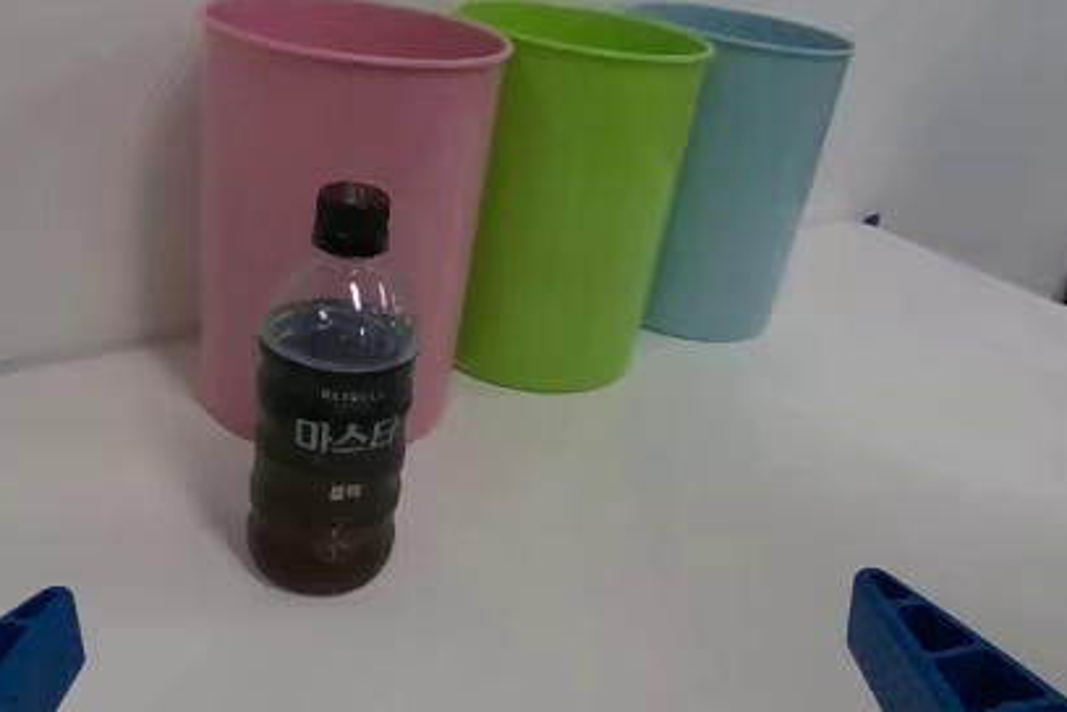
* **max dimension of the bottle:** 0.187 m
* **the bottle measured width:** 0.066 m
